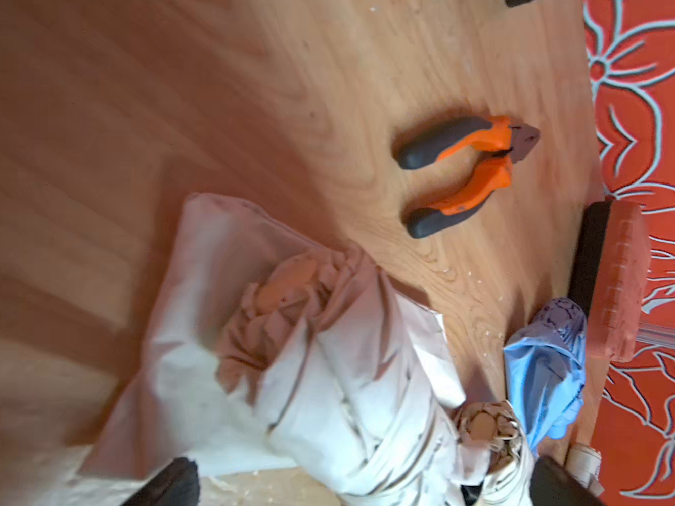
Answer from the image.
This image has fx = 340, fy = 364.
Q: From the fingertips, how far forward (along the gripper axis) is the limp cream sleeve @ (167, 356)?
A: 17 millimeters.
Q: In which lateral direction, left or right, does the limp cream sleeve @ (167, 356) sit relative to the gripper?
A: Left.
Q: Up-down offset from the TCP line to the limp cream sleeve @ (167, 356), per the wrist camera?
A: Up 25 millimeters.
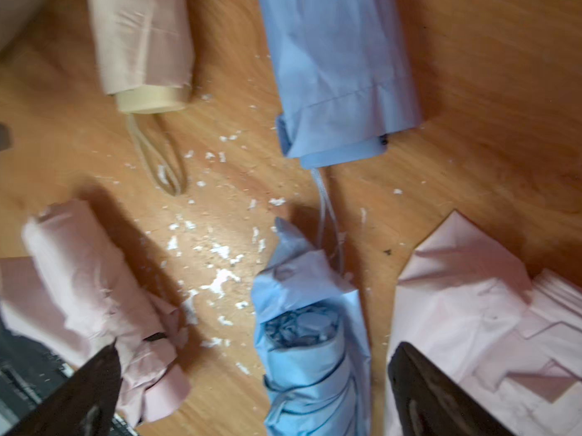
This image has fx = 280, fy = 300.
Q: From the fingertips, how far forward (along the gripper axis) is the light blue umbrella @ (308, 371)?
A: 39 millimeters.
Q: In which lateral direction, left or right, does the light blue umbrella @ (308, 371) sit relative to the gripper?
A: Right.
Q: Up-down offset from the TCP line to the light blue umbrella @ (308, 371), per the wrist camera?
A: Down 65 millimeters.
